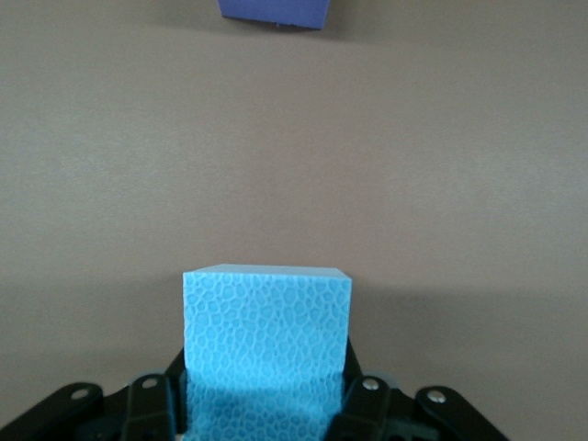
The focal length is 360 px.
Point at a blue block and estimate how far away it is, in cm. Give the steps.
Pixel: (266, 330)
Opposite edges: (185, 352), (344, 352)
Apparent span = 344 − 185 = 159 px
True span ≈ 5.5 cm
Distance from the camera = focal length × true span ÷ apparent span = 360 × 5.5 ÷ 159 = 12.5 cm
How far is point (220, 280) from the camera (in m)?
0.122
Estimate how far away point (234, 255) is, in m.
0.196
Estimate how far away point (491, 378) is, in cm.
20.2
